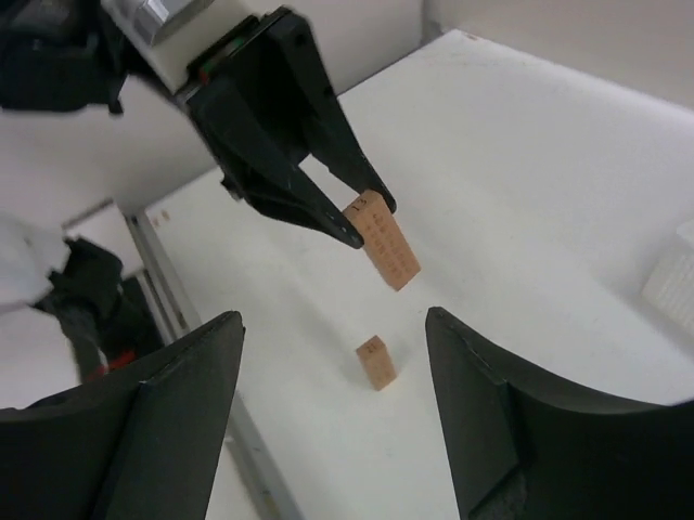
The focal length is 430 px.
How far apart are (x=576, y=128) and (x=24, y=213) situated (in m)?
0.844

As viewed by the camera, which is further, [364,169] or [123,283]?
[123,283]

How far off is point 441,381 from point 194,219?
613mm

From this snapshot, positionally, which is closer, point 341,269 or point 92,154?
point 341,269

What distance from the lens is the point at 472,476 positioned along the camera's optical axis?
0.096 metres

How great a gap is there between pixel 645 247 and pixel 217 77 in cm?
46.0

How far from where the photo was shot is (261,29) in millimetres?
214

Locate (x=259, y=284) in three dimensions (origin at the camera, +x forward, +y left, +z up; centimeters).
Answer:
(55.7, 11.6, -2.8)

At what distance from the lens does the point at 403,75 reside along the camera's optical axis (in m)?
0.763

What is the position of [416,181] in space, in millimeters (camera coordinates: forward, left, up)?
(597, -94, 114)

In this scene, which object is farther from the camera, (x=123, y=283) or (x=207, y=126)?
(x=123, y=283)

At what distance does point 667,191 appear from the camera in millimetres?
488

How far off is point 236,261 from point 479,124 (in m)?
0.408

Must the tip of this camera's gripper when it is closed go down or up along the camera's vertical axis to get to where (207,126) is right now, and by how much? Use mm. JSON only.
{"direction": "up", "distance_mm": 88}

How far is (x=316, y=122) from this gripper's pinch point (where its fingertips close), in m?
0.137

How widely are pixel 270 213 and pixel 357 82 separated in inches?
24.06

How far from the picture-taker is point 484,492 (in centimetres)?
8.7

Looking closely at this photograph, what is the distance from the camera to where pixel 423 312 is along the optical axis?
0.474 meters

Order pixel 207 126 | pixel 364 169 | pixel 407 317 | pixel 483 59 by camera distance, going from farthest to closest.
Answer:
pixel 483 59, pixel 407 317, pixel 364 169, pixel 207 126

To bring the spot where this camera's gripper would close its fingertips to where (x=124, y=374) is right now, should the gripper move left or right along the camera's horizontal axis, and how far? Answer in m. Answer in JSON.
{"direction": "left", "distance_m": 0.042}

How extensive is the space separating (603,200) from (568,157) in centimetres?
8.5

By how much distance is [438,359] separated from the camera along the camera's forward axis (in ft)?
0.421

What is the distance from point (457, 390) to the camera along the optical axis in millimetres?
108

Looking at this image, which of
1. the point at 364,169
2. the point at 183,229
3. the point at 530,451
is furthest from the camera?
the point at 183,229

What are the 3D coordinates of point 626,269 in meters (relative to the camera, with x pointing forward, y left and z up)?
(0.445, -0.291, -0.006)

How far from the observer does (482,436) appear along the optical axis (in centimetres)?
8.7

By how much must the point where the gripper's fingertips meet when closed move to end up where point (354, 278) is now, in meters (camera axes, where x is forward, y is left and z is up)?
(0.376, -0.011, 0.000)
